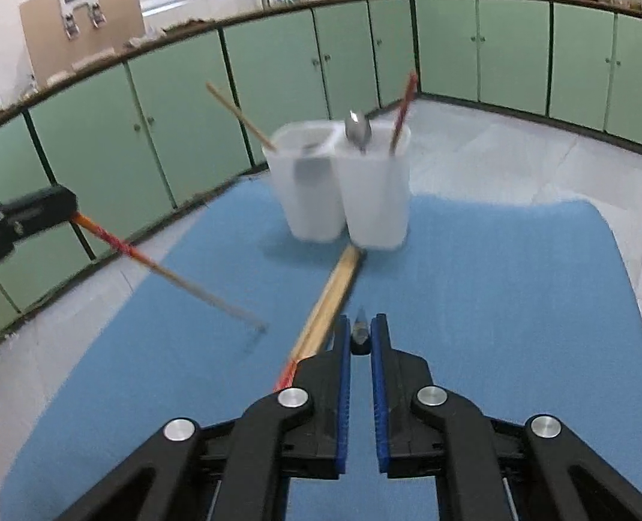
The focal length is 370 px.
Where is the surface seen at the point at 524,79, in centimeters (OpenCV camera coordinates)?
(117.3, -105.1, 172.4)

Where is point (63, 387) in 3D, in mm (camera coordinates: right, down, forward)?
(-295, 149, 326)

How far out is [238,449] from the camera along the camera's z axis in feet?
0.218

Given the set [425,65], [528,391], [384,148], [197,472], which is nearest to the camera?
[197,472]

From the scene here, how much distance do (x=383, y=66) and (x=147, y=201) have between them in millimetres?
1583

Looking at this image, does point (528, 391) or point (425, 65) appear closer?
point (528, 391)

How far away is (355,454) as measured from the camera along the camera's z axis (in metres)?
0.243

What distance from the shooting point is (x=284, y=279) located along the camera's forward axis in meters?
0.404

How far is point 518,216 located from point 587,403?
0.262m

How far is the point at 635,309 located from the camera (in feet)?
0.866

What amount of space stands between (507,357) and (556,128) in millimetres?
2079

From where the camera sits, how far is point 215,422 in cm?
28.1

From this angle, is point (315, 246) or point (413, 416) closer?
point (413, 416)

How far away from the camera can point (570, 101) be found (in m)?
1.575

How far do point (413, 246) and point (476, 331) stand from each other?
135 mm

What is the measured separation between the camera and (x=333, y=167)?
360 millimetres

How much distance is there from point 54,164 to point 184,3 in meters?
1.177

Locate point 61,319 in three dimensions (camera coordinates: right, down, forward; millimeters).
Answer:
(-1055, 257, 1208)

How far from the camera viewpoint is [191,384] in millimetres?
315

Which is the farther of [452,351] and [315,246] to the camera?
[315,246]

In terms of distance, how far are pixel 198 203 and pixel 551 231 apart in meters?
1.555

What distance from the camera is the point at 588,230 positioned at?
1.195ft

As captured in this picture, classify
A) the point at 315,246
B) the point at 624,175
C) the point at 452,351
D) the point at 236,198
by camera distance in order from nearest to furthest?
the point at 452,351
the point at 315,246
the point at 236,198
the point at 624,175
